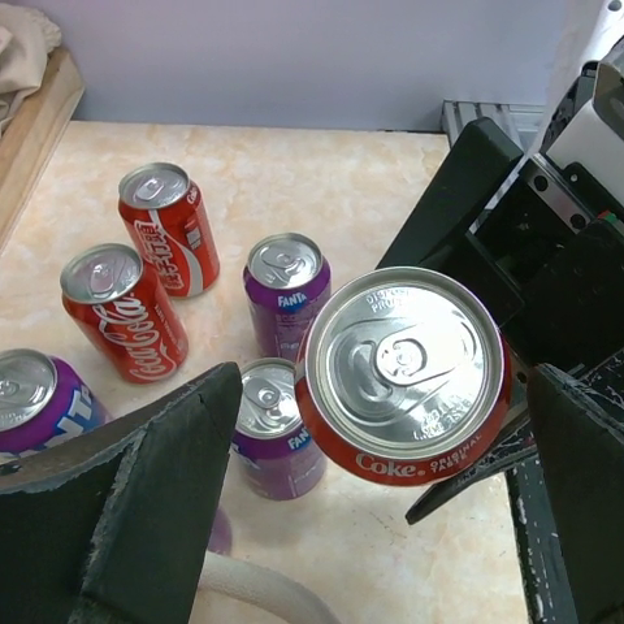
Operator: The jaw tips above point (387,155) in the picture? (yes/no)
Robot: No.
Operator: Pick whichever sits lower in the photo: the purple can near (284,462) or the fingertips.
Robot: The purple can near (284,462).
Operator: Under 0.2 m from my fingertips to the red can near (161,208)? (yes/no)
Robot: No.
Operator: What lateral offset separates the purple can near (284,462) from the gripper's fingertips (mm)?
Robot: 61 to the left
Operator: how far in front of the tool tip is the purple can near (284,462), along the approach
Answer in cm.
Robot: 4.8
